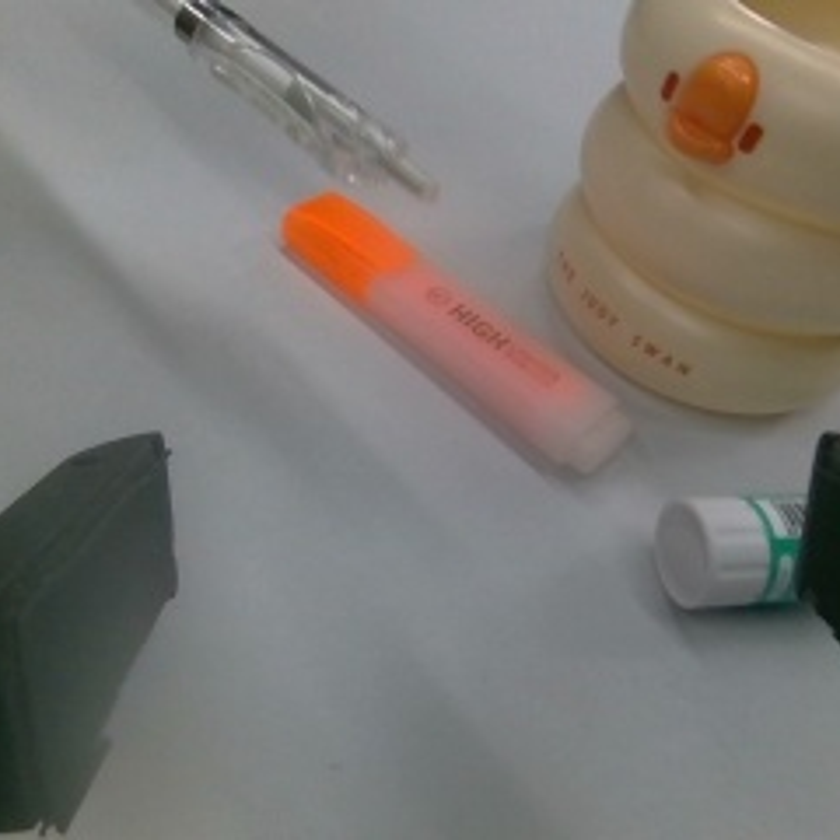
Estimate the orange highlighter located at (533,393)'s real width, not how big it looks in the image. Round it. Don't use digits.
two centimetres

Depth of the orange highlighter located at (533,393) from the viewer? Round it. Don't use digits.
twenty centimetres

